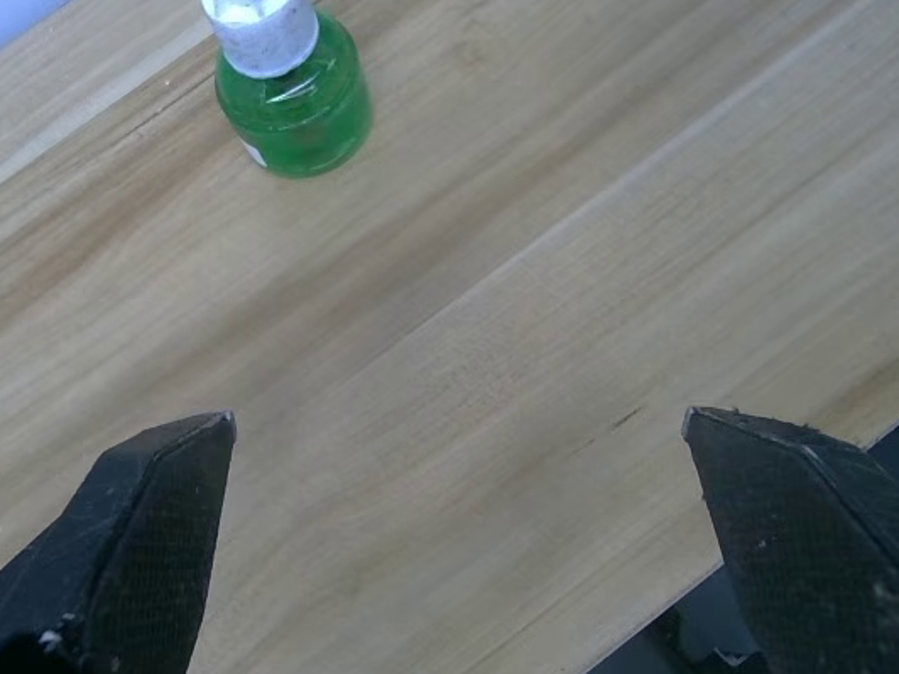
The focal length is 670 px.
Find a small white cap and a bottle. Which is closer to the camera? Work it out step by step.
Small white cap: pixel (262, 16), depth ≈ 15.8 cm
Bottle: pixel (293, 93), depth ≈ 18.1 cm
Depths: 15.8 < 18.1
Closer: small white cap
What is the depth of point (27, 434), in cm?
20.7
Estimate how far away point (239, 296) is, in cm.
21.0
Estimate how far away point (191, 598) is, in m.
0.081
